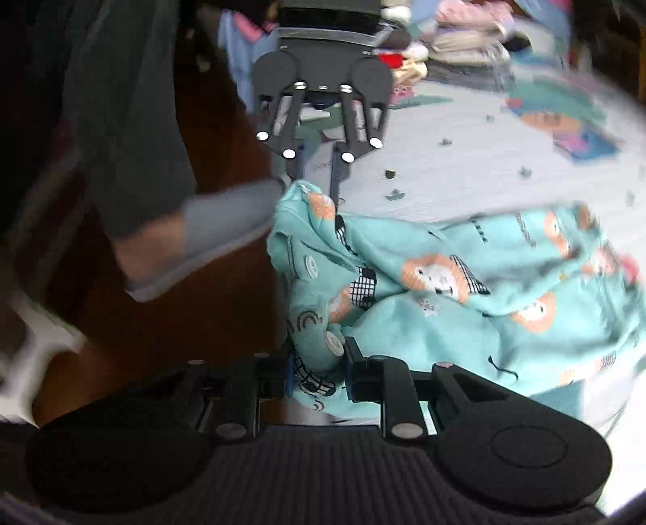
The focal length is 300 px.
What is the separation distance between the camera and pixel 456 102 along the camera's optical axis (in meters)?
0.529

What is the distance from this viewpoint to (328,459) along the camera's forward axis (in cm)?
5.1

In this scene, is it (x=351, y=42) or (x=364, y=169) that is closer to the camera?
(x=351, y=42)

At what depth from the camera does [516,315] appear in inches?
8.04

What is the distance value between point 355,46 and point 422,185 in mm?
209

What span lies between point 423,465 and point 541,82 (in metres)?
1.041

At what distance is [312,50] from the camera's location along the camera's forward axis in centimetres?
21.5

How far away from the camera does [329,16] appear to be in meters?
0.177

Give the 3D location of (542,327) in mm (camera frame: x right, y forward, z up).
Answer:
(183, 197, -45)

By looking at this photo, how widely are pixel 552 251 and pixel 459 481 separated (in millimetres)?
295

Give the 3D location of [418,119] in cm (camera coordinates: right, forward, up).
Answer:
(18.4, 49.9, 29.2)

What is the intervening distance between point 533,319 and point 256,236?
34.0 cm

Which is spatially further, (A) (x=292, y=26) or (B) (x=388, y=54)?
(B) (x=388, y=54)

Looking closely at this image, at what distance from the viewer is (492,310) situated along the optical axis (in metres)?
0.208

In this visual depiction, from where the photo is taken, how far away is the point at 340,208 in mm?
377

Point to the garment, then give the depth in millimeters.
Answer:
(484,291), 215 millimeters

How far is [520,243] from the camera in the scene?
0.828 ft

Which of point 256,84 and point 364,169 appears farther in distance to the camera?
point 364,169
